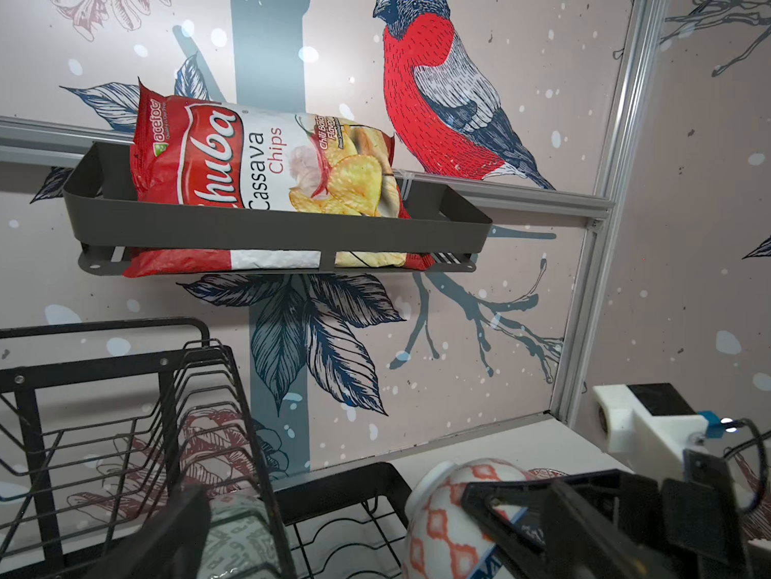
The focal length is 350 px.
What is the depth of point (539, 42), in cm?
56.0
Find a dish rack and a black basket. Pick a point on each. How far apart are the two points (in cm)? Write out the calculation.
Dish rack: at (45, 554), depth ≈ 30.3 cm
Black basket: at (116, 225), depth ≈ 25.5 cm
Gap across the image ≈ 27.8 cm
Depth gap = 30.3 - 25.5 = 4.8 cm
Distance = √(gap across the image² + depth gap²) = √(27.8² + 4.8²) = 28.2 cm
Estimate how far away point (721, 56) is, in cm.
52.1
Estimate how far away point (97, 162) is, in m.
0.320
